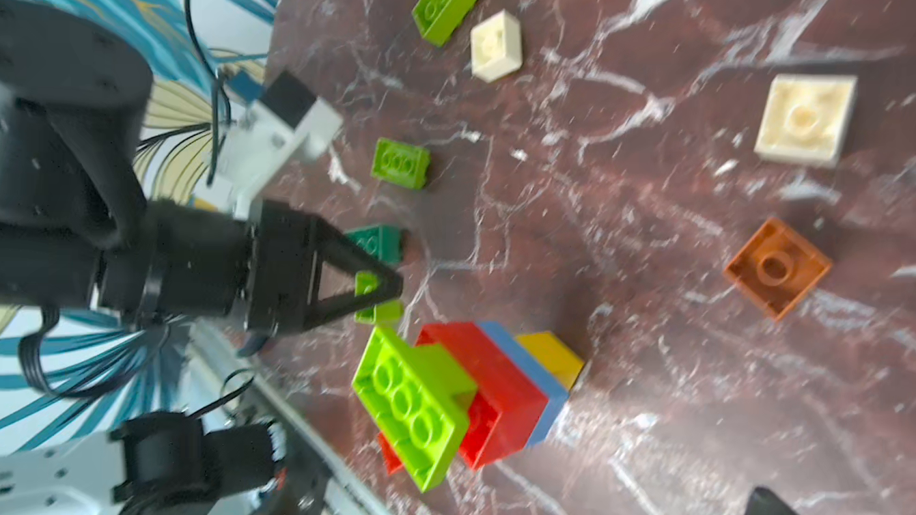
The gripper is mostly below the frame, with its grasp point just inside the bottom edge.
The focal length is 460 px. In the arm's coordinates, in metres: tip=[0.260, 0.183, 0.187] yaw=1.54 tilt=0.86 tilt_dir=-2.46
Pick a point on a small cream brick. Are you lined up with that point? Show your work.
Small cream brick: pixel (809, 103)
Going straight down, the gripper lands at: (733, 399)
Error right in the image ≈ 0.045 m
Error up in the image ≈ 0.127 m
Image right, in the arm's axes = (cos(yaw), sin(yaw)) = (cos(1.54), sin(1.54)) = (0.031, 1.000)
Image up, in the arm's axes = (-sin(yaw), cos(yaw)) = (-1.000, 0.031)
Move = error right × image right + error up × image up = 0.045 × (0.031, 1.000) + 0.127 × (-1.000, 0.031) = (-0.126, 0.049) m
Goal = tip + move = (0.260, 0.183) + (-0.126, 0.049) = (0.134, 0.232) m
Distance to move = √((-0.126)² + 0.049²) = 0.135 m
Lined up (within 0.02 m)? 0.135 ≥ 0.02, so no
